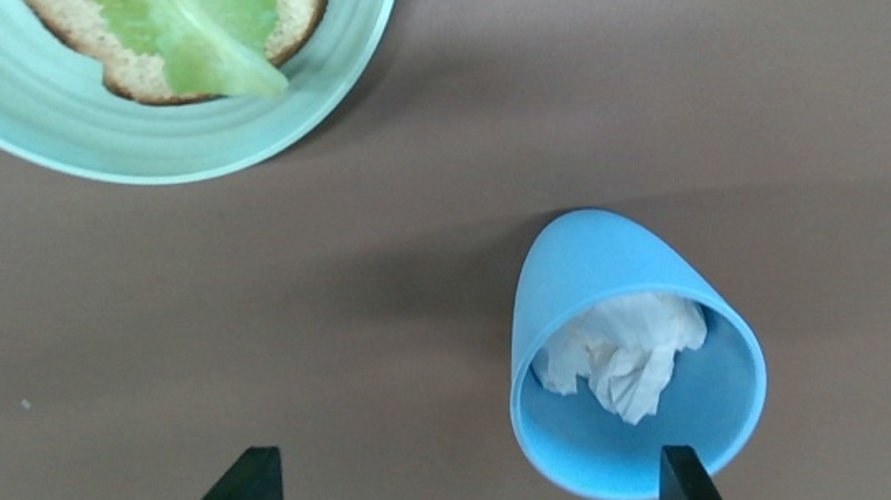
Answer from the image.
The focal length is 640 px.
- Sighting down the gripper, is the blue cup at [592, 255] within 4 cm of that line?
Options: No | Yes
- No
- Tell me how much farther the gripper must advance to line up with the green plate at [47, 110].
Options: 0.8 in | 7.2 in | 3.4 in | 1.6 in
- 3.4 in
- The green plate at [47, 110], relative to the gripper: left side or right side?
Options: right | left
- left
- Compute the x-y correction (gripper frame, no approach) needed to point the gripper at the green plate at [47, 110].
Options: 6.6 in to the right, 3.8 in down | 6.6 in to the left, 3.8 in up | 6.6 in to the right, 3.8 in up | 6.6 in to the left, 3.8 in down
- 6.6 in to the left, 3.8 in up
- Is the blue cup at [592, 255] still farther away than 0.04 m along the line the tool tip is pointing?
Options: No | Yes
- Yes
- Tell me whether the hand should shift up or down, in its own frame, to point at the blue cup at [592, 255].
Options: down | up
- up
